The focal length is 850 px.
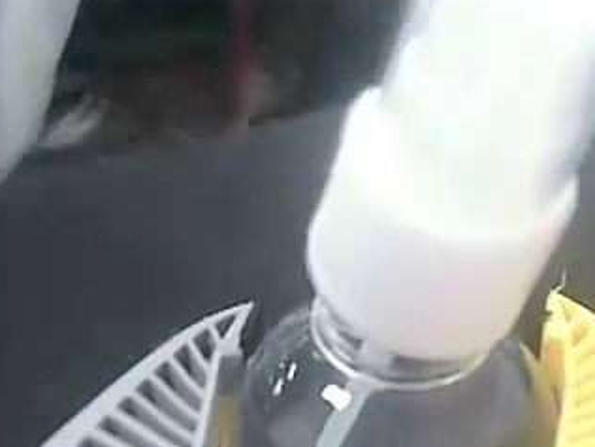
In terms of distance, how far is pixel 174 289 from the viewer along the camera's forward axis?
34.2 centimetres

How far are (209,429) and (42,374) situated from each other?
8.25 inches

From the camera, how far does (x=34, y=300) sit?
333 millimetres

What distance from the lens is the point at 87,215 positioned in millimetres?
389

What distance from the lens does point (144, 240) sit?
37.3 cm

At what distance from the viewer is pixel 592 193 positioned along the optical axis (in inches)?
17.06

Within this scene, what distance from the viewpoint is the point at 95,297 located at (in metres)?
0.335

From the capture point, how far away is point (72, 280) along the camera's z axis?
1.131ft

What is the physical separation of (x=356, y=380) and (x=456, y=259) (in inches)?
0.88

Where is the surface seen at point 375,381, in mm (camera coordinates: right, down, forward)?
(9, 19, 104)

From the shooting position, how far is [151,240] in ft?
1.225

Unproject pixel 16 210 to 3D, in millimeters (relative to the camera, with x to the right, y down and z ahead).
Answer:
(-123, -6, 390)

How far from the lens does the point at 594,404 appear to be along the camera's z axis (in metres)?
0.102

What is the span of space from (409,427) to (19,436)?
7.75 inches

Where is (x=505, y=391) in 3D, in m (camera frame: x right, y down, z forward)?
(0.026, 0.021, 0.106)
